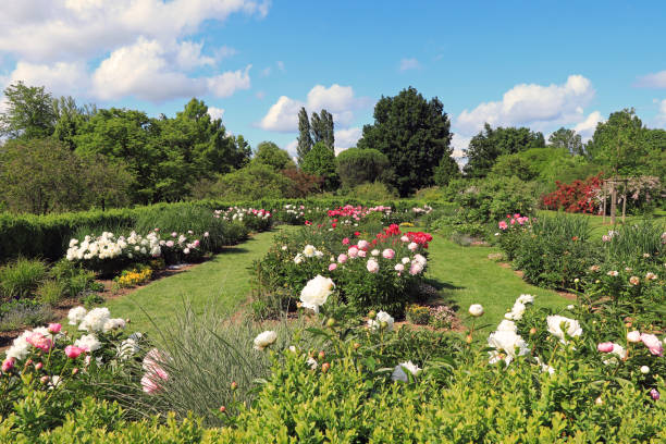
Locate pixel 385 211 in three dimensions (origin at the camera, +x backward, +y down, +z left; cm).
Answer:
(-1634, -46, -235)

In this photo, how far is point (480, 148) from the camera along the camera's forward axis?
35.3 metres

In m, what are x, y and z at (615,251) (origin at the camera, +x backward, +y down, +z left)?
(-5.89, 0.48, -4.53)

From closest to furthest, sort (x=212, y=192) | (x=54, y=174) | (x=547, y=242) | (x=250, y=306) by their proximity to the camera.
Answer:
(x=250, y=306)
(x=547, y=242)
(x=54, y=174)
(x=212, y=192)

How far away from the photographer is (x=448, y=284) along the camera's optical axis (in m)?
6.77

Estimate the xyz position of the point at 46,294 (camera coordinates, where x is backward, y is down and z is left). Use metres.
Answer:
(-5.86, 1.15, 4.57)

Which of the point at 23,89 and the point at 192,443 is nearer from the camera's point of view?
the point at 192,443

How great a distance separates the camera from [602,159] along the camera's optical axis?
1482 cm

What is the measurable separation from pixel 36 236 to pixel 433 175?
35370 mm

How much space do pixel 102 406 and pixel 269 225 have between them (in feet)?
46.2

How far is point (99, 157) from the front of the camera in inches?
598

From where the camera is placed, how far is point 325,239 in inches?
272

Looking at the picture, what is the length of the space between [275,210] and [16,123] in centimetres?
2357

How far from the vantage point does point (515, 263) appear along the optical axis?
7.59 m

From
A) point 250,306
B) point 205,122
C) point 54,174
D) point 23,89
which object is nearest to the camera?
point 250,306

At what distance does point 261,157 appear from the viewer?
3984cm

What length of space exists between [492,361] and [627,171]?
58.1ft

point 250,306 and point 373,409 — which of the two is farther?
point 250,306

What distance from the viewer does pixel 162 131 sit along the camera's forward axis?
107 ft

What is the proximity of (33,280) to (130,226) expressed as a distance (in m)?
3.19

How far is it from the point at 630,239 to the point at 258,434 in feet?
22.9

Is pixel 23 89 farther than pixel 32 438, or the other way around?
pixel 23 89

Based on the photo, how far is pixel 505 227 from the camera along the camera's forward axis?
9.05 m
